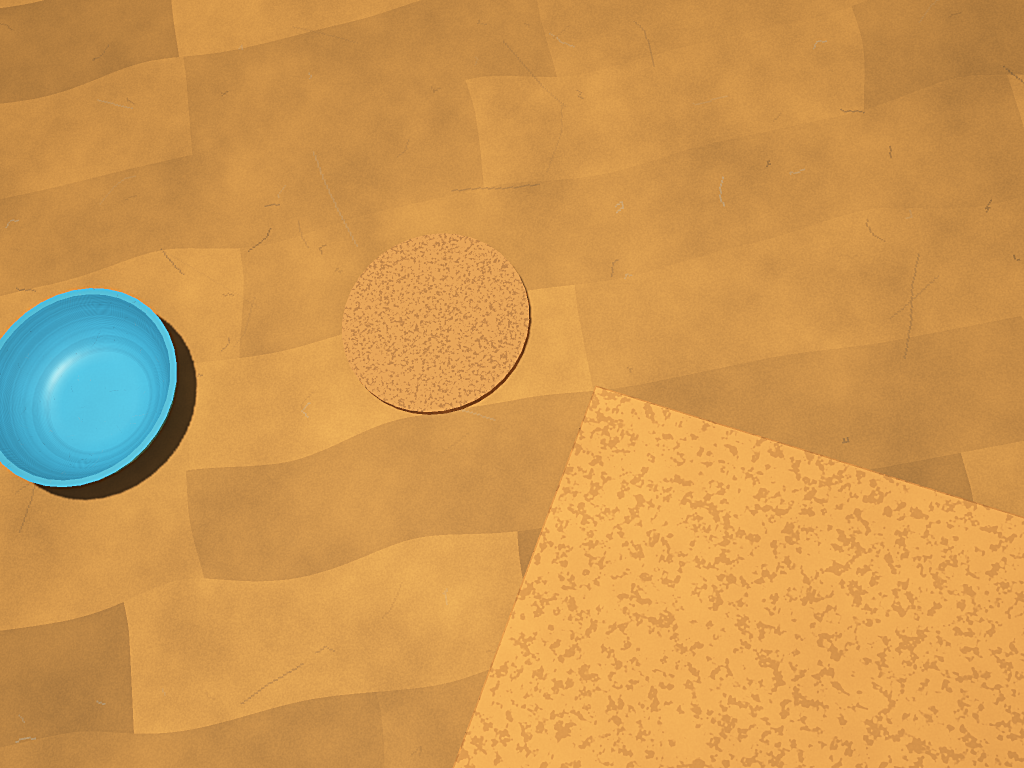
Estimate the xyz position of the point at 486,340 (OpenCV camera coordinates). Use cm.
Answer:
(-1.1, -1.9, 59.9)

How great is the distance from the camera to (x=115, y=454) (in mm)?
607

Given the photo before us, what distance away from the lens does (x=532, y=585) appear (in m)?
0.532

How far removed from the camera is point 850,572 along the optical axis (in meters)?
0.513

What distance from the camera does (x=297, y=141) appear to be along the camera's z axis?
653mm

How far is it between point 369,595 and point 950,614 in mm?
233

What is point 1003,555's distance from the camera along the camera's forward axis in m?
0.506

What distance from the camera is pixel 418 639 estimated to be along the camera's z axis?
0.564 m

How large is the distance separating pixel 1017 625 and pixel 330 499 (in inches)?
11.12

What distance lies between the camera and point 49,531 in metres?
0.608

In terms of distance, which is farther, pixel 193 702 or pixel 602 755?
pixel 193 702

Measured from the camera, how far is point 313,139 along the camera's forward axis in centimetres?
65.2

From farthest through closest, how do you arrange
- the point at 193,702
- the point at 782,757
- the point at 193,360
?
the point at 193,360, the point at 193,702, the point at 782,757

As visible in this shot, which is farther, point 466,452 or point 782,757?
point 466,452

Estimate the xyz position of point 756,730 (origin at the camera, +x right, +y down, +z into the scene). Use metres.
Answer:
(0.090, 0.127, 0.500)

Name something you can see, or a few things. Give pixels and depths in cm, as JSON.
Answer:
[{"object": "bowl", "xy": [83, 387], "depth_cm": 62.4}]

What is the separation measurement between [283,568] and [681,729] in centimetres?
18.6

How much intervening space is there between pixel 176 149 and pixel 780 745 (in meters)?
0.396
